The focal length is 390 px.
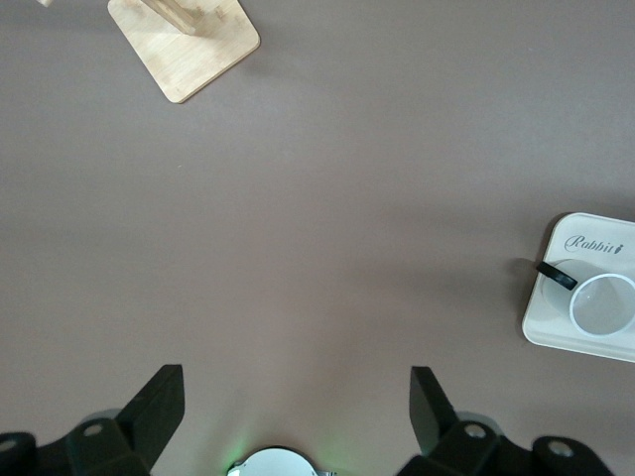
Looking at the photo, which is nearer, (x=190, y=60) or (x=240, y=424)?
(x=190, y=60)

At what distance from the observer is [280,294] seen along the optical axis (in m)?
0.630

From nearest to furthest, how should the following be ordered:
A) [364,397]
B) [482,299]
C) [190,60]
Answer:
[190,60] → [482,299] → [364,397]

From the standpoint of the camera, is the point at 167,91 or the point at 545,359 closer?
the point at 167,91

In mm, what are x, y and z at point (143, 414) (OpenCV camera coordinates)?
(-54, 53, 117)

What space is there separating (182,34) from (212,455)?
71.0 cm

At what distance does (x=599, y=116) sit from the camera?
0.549 metres

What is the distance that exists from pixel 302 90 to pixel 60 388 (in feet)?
2.192

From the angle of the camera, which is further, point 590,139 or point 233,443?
point 233,443

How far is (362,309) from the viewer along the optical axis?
630 mm

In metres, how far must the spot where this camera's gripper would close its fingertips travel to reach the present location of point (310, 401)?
0.551

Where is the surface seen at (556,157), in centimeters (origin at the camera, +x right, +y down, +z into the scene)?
(34.8, -12.6, 56.4)

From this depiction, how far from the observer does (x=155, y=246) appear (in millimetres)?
621

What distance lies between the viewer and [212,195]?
0.599 m

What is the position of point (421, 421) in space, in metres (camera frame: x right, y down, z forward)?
(0.035, 0.062, 0.133)

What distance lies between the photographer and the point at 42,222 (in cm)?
62.0

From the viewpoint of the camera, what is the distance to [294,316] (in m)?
0.637

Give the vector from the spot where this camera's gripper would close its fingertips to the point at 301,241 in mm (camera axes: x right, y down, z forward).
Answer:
(-21, -64, 445)

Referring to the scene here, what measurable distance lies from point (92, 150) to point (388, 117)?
455 mm

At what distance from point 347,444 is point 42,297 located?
59.0 centimetres

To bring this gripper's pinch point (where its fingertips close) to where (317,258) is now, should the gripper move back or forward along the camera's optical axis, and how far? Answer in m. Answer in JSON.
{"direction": "forward", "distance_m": 0.450}

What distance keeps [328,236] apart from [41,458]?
0.516 m

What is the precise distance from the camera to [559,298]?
21.96 inches

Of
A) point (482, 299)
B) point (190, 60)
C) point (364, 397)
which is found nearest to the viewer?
point (190, 60)

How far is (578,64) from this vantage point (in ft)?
1.756

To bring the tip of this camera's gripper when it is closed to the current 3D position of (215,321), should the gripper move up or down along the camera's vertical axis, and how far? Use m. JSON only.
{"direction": "down", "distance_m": 0.071}

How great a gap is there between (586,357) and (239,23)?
2.467ft
